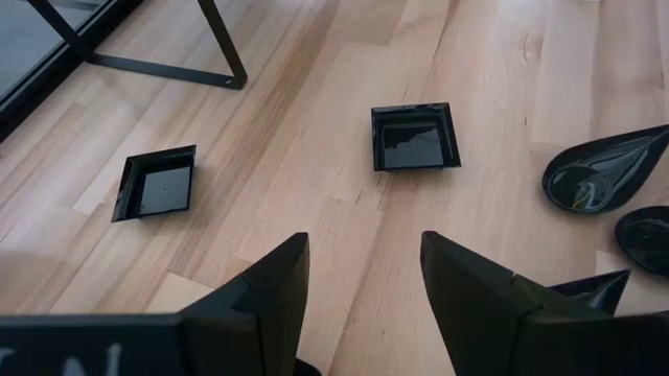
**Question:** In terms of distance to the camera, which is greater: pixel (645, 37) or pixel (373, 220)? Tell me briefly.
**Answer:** Pixel (645, 37), it's more distant.

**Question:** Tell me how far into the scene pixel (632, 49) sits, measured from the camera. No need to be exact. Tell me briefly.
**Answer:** Pixel (632, 49) sits about 30 cm away.

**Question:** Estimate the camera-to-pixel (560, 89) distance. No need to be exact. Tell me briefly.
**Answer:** It's roughly 28 cm from the lens.

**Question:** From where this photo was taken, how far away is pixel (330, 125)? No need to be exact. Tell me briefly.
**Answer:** 30 cm, roughly.

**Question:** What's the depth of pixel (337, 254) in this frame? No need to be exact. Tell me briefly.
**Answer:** Estimated at 24 cm.

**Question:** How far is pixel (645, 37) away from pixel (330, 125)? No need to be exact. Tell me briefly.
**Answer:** About 29 cm.

